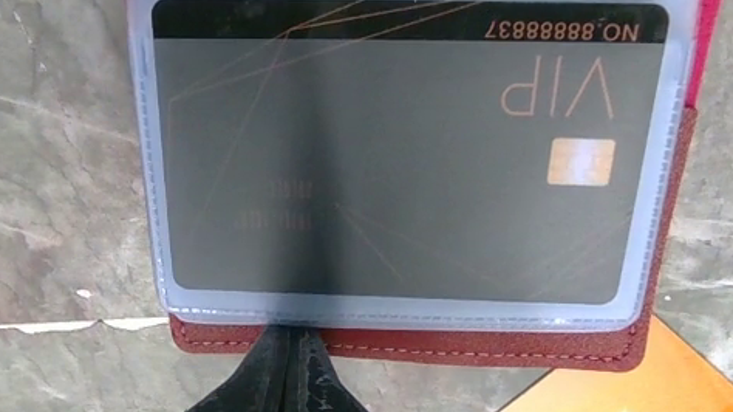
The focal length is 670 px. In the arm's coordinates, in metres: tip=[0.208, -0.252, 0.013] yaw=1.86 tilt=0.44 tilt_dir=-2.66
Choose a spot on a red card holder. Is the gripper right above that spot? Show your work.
Red card holder: at (591, 350)
Going straight down, the gripper lands at: (298, 327)
Gap right in the picture ≈ 0.063 m
Gap up in the picture ≈ 0.003 m
Picture right, in the arm's axes = (cos(yaw), sin(yaw)) = (cos(1.86), sin(1.86)) = (-0.285, 0.958)
Picture up, in the arm's axes = (-sin(yaw), cos(yaw)) = (-0.958, -0.285)
Move = gap right × picture right + gap up × picture up = 0.063 × (-0.285, 0.958) + 0.003 × (-0.958, -0.285) = (-0.021, 0.059) m
Goal = tip + move = (0.208, -0.252) + (-0.021, 0.059) = (0.187, -0.193) m
Distance to move = √((-0.021)² + 0.059²) = 0.063 m
Lined up (within 0.02 m)? 0.063 ≥ 0.02, so no
